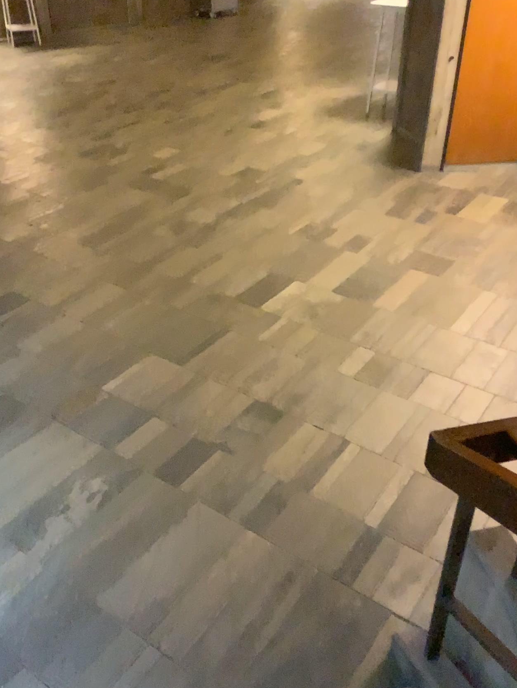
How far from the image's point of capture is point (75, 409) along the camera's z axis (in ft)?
10.9

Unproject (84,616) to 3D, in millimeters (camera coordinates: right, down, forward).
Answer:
(-628, 985, 2368)

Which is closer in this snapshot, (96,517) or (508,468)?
(508,468)

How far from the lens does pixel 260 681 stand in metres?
2.18

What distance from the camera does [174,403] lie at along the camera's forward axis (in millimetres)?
3371

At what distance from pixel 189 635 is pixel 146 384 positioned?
1.48 metres

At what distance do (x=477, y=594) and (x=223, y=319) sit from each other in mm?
2400

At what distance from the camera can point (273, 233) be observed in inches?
195

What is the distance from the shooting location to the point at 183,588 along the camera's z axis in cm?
247

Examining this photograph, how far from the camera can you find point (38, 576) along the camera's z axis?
251cm

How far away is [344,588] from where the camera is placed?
2473 millimetres

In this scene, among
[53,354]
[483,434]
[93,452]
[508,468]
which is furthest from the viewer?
[53,354]

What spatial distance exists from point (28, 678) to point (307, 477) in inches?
53.0

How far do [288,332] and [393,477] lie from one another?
4.16 feet

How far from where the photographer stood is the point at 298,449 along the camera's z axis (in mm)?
3092

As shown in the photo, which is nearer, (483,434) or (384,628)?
(483,434)

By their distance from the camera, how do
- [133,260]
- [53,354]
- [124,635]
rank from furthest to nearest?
[133,260] → [53,354] → [124,635]

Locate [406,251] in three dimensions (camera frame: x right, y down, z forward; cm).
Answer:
(108, -67, 479)

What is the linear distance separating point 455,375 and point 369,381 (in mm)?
480

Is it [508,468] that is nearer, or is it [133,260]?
[508,468]

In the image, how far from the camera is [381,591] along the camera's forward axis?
2.46m

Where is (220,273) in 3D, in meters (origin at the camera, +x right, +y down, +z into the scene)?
(-0.26, -0.48, 4.50)

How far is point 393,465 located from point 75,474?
1446 millimetres
